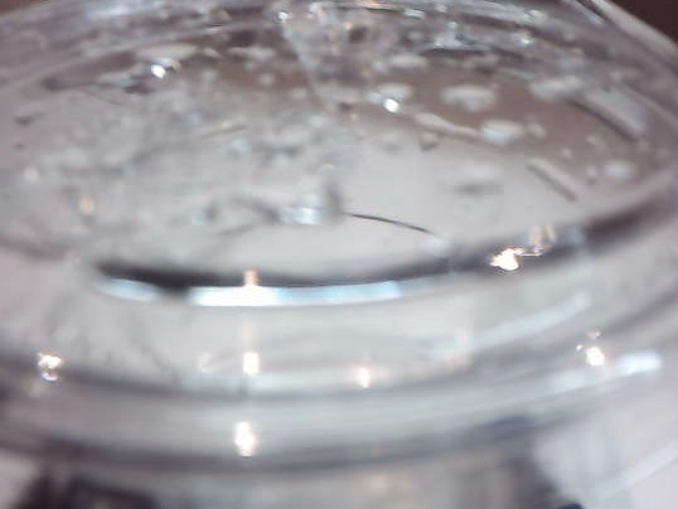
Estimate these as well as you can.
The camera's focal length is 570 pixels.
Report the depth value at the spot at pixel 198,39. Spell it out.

forty-nine centimetres

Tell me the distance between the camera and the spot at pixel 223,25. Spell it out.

fifty centimetres

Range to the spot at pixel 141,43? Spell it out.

forty-eight centimetres

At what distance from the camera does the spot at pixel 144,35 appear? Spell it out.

forty-nine centimetres

